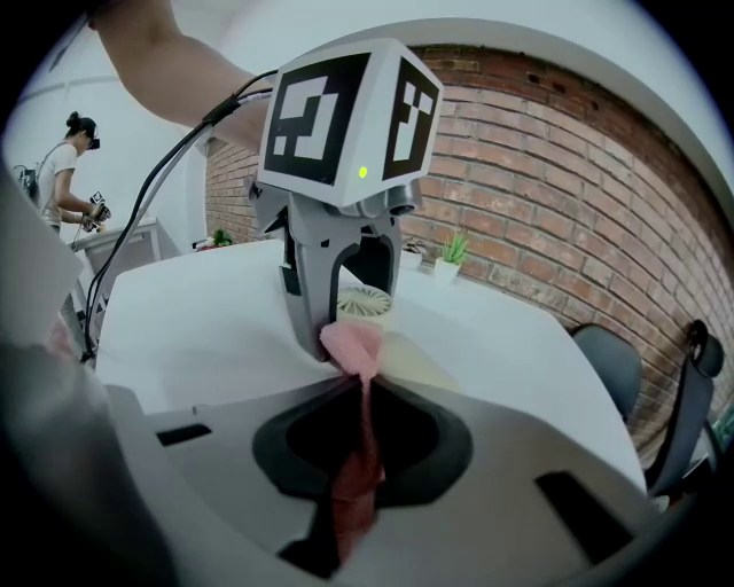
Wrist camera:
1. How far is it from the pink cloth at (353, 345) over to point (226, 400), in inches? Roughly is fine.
Close to 4 in.
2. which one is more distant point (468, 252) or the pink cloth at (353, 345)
Point (468, 252) lies farther out.
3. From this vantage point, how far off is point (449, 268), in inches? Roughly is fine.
Roughly 14 in.
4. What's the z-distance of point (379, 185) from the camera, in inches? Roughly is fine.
Looks like 3 in.
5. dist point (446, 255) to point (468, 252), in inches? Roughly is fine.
About 4 in.
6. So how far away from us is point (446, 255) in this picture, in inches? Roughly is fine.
Roughly 14 in.
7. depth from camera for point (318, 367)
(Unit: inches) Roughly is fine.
I'd estimate 5 in.
